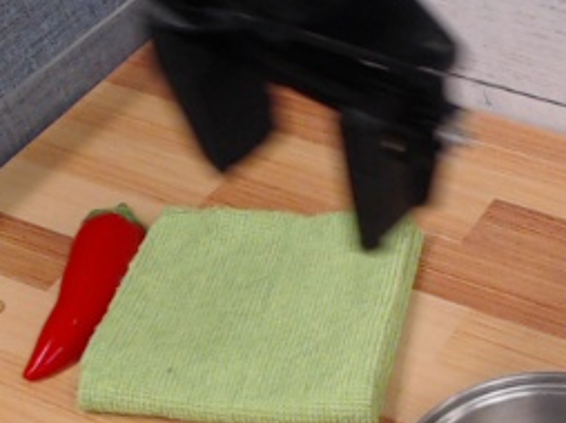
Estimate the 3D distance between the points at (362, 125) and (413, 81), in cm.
1.6
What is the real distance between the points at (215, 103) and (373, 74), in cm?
6.8
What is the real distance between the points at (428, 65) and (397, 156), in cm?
3.1
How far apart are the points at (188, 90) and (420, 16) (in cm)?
7.6
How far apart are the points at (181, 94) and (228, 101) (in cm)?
1.6
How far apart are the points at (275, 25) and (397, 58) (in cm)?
3.3
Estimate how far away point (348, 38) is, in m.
0.31
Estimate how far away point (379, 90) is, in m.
0.32
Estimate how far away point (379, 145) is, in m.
0.32
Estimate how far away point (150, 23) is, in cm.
34.2
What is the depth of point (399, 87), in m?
0.31
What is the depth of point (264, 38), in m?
0.34
